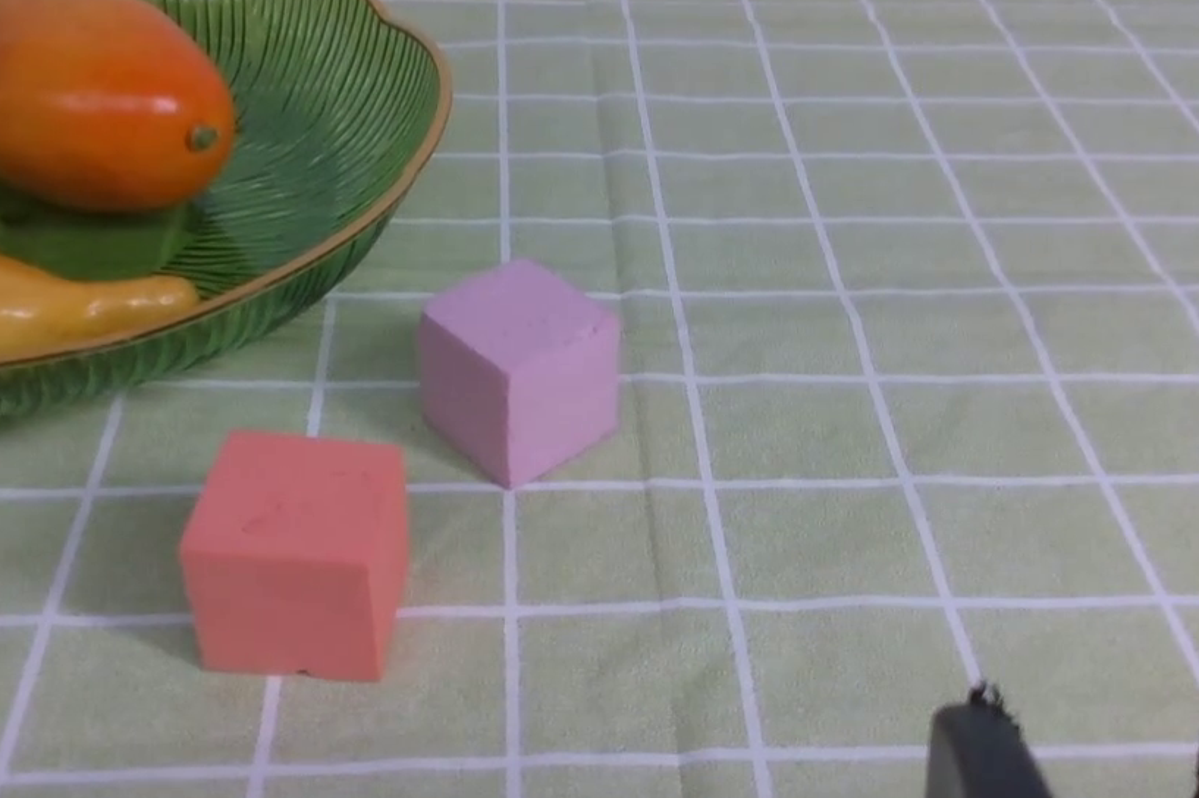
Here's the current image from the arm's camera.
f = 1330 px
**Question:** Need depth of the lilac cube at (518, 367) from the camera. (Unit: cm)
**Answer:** I'd say 30.0 cm.

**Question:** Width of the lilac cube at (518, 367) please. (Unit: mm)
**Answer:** 55 mm wide.

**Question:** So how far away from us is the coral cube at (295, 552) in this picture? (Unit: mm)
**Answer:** 253 mm from the camera.

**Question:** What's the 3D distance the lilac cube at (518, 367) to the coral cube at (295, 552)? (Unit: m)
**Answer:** Approximately 0.073 m.

